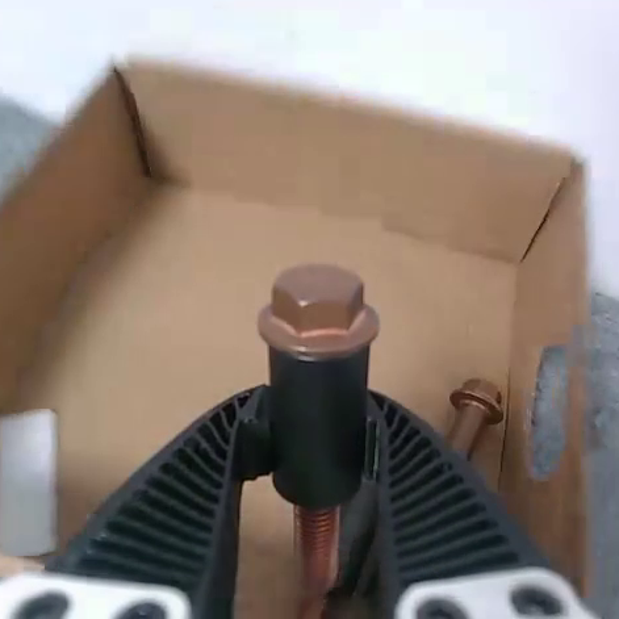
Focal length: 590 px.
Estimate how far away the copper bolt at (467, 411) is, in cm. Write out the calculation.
Actual size ≈ 1.7 cm
Edge pixels: (450, 396), (485, 426)
Size in pixels = sqrt((485 - 450)^2 + (426 - 396)^2) = 46 px
Depth = focal length * actual size / size in pixels = 590 * 1.7 / 46 = 21.8 cm
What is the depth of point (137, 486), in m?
0.09
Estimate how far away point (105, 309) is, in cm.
25.7
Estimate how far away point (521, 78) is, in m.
0.23
